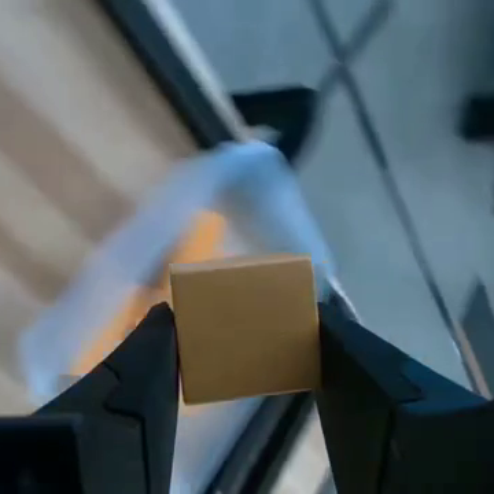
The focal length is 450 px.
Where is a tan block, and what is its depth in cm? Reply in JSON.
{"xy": [243, 297], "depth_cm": 9.2}
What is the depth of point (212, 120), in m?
0.294
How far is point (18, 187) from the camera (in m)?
0.230
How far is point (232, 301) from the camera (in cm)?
9.2
